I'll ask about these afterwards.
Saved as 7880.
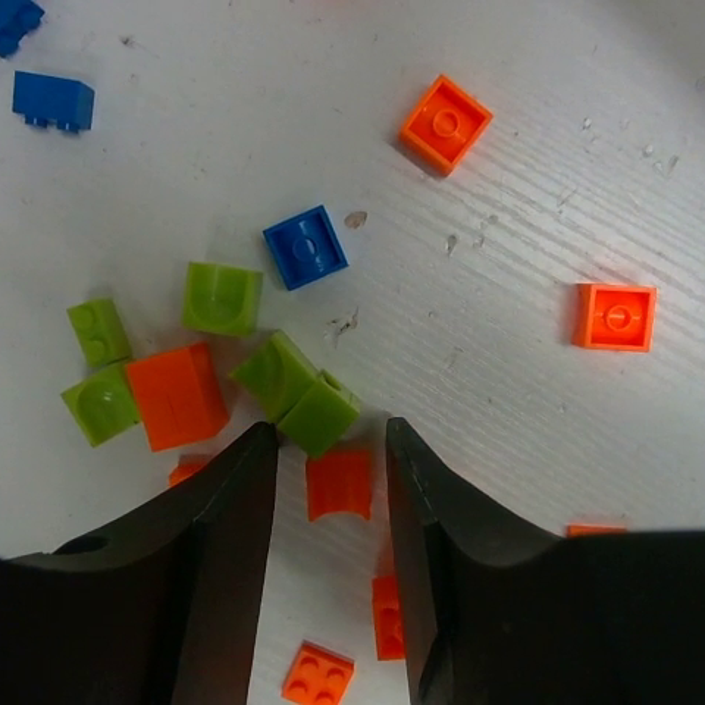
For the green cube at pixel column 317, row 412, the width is 1.7 centimeters.
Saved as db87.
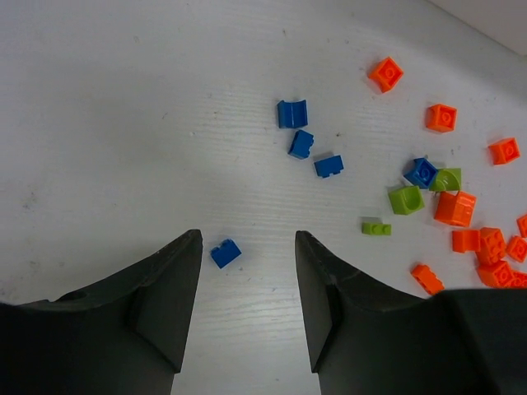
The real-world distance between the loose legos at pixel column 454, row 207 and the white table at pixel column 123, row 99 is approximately 22.2 centimeters.
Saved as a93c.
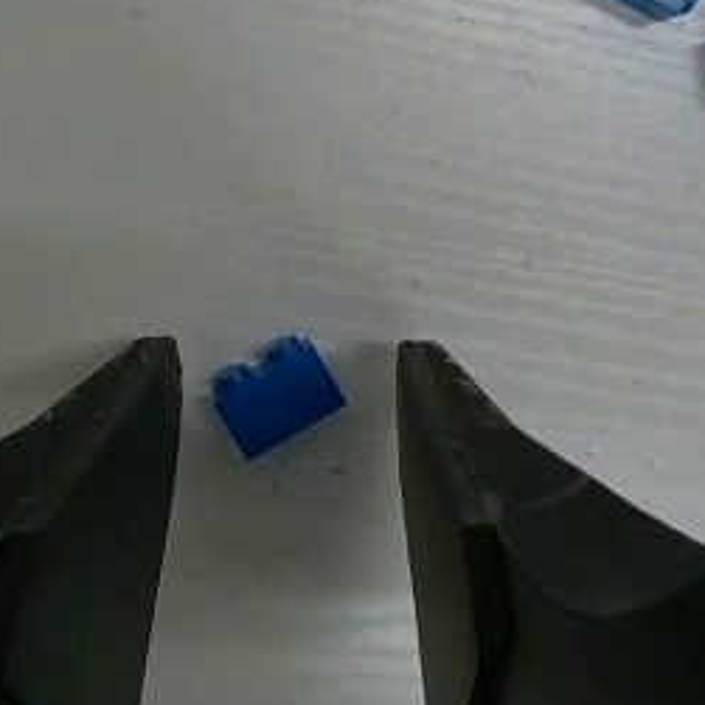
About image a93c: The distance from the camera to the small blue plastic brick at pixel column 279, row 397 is 14.8 centimeters.
